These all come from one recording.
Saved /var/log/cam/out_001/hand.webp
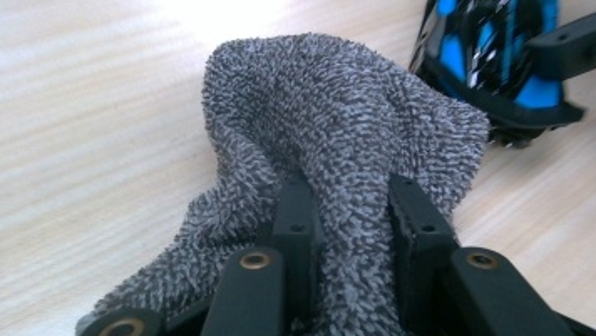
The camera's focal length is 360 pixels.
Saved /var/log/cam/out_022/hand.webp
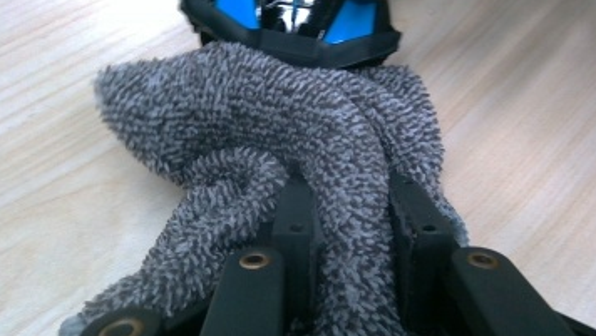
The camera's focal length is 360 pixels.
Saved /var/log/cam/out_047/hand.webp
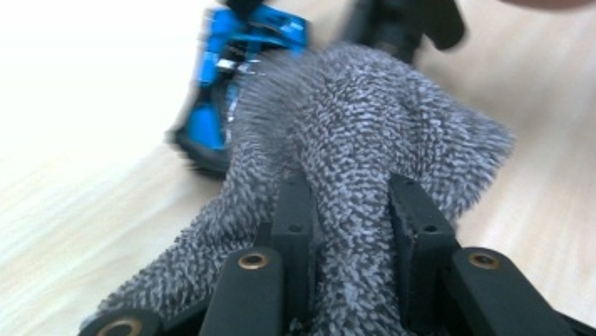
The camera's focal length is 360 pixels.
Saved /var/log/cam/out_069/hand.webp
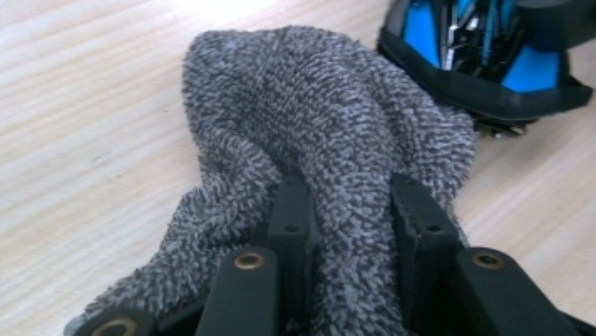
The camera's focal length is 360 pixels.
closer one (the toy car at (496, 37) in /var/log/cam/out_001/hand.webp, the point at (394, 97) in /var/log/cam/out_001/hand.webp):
point at (394, 97) in /var/log/cam/out_001/hand.webp
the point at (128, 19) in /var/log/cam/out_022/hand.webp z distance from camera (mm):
153
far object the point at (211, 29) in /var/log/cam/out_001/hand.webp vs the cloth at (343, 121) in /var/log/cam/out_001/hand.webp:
point at (211, 29) in /var/log/cam/out_001/hand.webp
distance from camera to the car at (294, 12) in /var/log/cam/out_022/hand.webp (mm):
122
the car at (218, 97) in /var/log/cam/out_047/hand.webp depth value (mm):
203
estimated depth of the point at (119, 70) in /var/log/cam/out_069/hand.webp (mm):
150
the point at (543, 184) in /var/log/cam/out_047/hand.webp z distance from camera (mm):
219
